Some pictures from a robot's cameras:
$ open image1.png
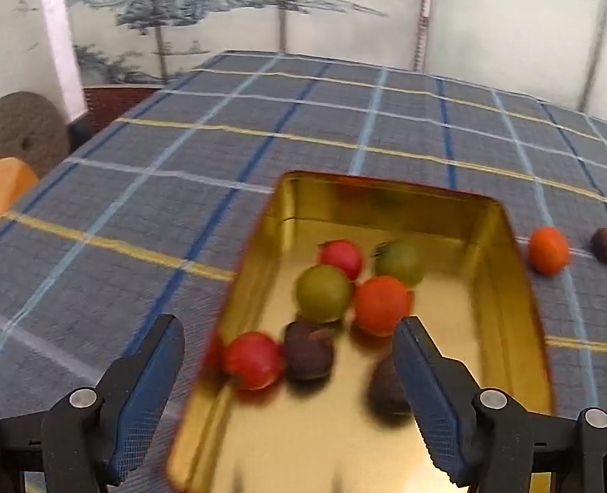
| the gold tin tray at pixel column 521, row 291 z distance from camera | 8.7 inches. |
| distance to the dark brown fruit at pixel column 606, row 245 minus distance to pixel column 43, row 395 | 3.5 inches. |
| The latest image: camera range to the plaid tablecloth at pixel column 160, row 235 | 12.2 inches. |
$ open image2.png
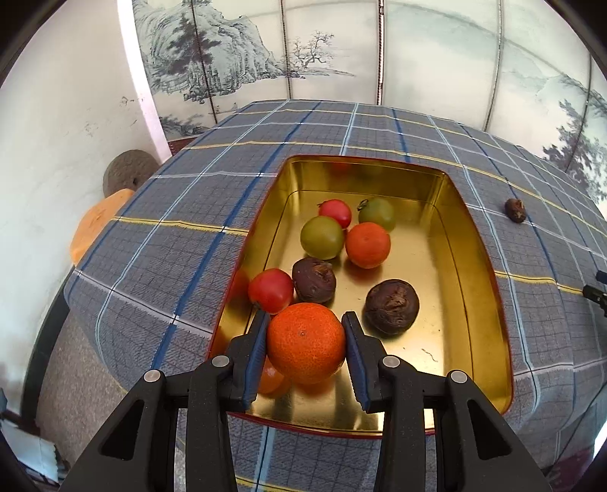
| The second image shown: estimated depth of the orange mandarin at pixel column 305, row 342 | 3.8 inches. |
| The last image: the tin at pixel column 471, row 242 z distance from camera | 6.3 inches. |
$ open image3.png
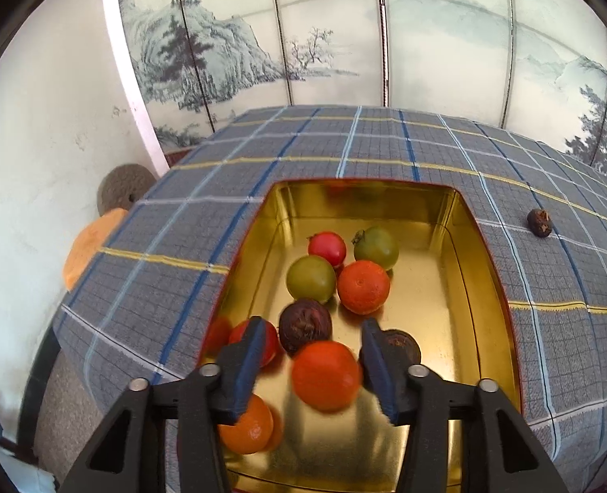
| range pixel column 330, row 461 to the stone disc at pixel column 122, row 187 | 64.6 inches. |
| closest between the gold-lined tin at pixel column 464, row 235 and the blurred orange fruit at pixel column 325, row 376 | The blurred orange fruit. |
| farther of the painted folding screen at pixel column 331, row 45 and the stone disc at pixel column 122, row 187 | The stone disc. |
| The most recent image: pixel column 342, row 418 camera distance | 5.0 inches. |
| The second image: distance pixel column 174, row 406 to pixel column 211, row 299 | 5.1 inches. |
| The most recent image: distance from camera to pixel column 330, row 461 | 4.2 inches. |
